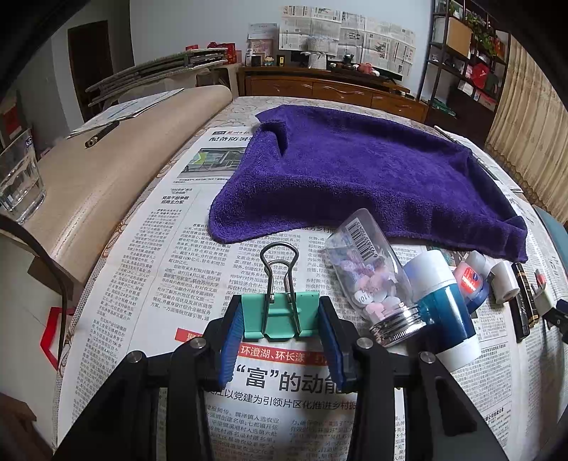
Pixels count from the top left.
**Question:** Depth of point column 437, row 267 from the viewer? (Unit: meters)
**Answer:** Close to 0.105 meters.

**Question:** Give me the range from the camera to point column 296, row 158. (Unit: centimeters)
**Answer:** 22.7 centimeters.

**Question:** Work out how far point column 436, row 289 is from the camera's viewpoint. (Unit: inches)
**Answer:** Roughly 3.9 inches.

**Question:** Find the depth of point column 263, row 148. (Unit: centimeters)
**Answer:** About 17.7 centimeters from the camera.

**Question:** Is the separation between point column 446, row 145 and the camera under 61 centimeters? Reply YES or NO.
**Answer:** YES.

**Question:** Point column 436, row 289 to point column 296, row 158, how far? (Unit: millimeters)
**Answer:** roughly 191 millimeters

